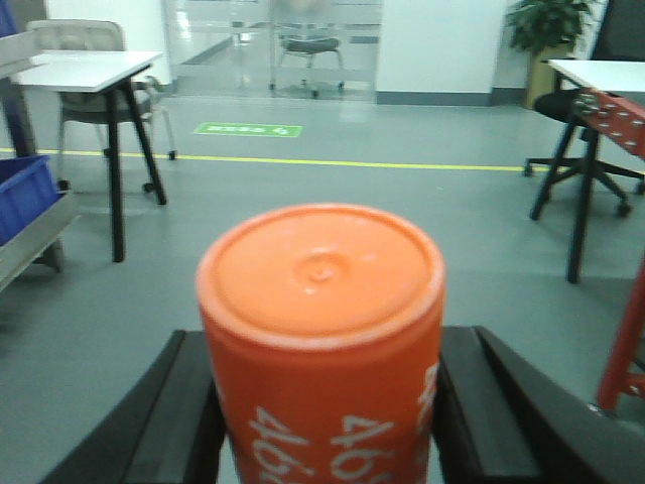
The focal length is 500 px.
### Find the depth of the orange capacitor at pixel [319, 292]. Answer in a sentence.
From the viewpoint of this photo, the orange capacitor at pixel [319, 292] is 79 mm away.

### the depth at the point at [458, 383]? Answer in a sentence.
The point at [458, 383] sits 86 mm from the camera.

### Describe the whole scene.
An orange cylinder with white markings fills the lower middle of the view, between dark gripper fingers. Behind it is an indoor room with a grey-green floor crossed by a yellow line. White-topped tables and chairs stand on both sides, with a blue bin at the left edge.

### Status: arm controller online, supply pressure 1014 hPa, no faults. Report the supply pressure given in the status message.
The supply pressure is 1014 hPa.

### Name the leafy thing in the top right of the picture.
A green potted plant

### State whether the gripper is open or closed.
Closed around an object

